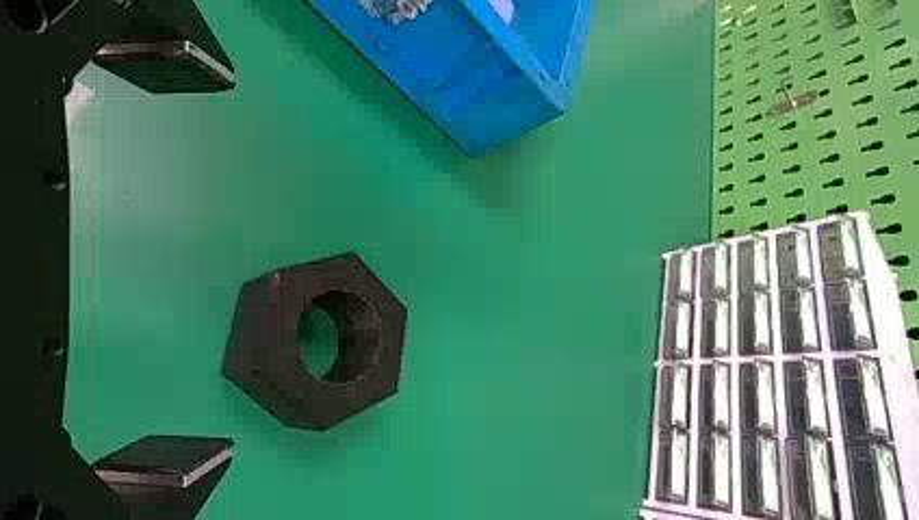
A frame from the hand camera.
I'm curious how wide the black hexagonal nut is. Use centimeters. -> Around 9.1 centimetres across.
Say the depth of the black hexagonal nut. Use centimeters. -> Maybe 25.3 centimetres.
